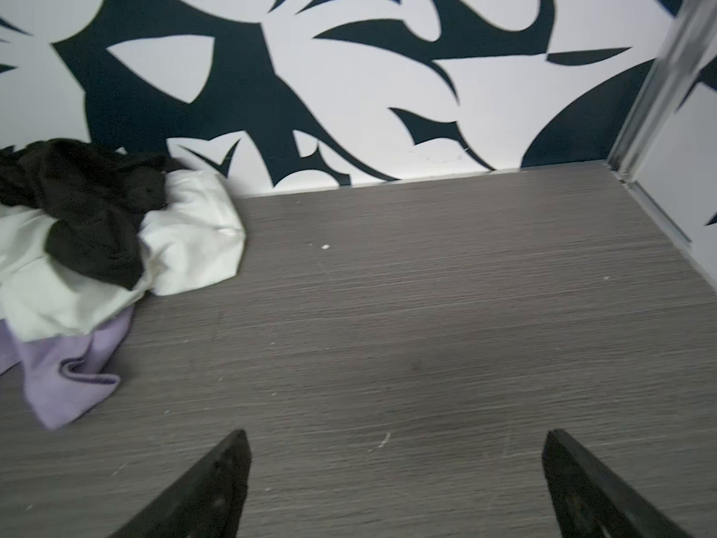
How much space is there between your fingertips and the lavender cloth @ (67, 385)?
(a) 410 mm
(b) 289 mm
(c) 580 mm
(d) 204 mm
(b)

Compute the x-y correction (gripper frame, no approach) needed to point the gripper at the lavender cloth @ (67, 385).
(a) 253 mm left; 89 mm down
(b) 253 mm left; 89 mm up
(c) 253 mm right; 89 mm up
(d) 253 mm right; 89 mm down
(a)

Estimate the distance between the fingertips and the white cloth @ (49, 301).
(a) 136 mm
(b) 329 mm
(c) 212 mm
(b)

